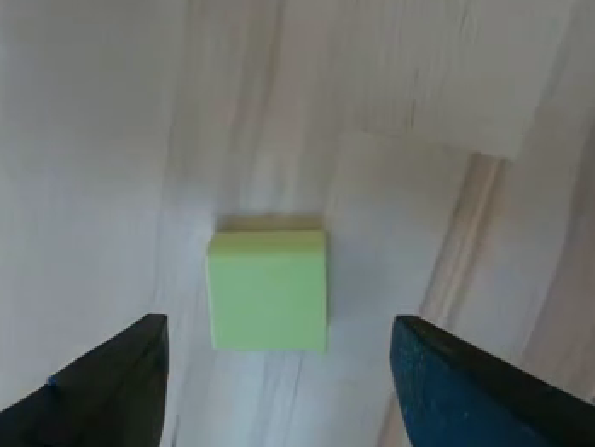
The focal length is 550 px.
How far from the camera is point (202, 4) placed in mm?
132

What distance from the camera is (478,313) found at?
0.519 feet

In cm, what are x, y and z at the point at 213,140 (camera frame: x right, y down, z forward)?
(-2.2, -2.1, 14.2)

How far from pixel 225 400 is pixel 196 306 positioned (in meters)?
0.033

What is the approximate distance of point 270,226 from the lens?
0.490 feet

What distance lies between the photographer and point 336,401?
0.551 feet

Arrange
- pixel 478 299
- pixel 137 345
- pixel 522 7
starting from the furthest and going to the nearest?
pixel 478 299
pixel 522 7
pixel 137 345

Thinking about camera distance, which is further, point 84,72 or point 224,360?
point 224,360

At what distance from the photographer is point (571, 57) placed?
13.7 cm

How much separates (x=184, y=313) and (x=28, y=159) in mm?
61

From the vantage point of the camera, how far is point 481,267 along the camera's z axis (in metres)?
0.153

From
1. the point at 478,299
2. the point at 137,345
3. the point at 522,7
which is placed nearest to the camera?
the point at 137,345

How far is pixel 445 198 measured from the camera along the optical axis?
0.147 meters

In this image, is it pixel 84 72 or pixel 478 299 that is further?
pixel 478 299

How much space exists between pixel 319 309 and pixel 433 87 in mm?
61

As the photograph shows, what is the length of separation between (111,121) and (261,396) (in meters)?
0.092

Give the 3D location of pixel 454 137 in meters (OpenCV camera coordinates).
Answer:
(0.038, -0.021, 0.142)

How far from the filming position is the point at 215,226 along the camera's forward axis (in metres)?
0.150

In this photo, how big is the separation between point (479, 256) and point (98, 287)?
0.351 feet

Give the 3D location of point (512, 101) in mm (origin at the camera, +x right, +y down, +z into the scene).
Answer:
(51, -29, 140)

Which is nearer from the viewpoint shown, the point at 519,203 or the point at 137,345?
the point at 137,345

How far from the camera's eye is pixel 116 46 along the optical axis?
0.135 meters

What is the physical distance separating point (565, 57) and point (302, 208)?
7.1 cm
